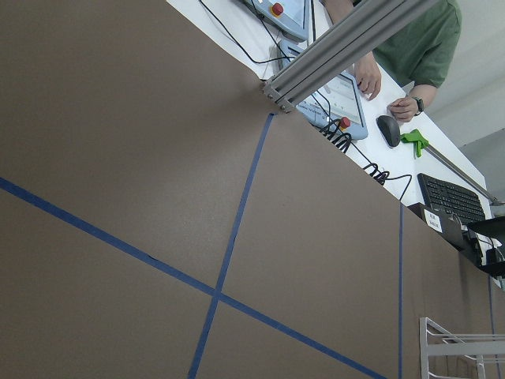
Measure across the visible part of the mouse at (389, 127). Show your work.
Actual size ≈ 10.4 cm
Endpoints: (383, 115), (398, 145)
Apparent size = √((398 - 383)² + (145 - 115)²) = 34 px
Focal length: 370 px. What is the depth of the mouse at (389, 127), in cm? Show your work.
Distance = focal length × actual size / apparent size = 370 × 10.4 / 34 = 113.2 cm
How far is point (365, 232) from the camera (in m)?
0.72
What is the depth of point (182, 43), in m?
0.59
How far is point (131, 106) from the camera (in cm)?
48.4
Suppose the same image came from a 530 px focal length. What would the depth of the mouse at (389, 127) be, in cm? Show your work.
Distance = focal length × actual size / apparent size = 530 × 10.4 / 34 = 162.1 cm
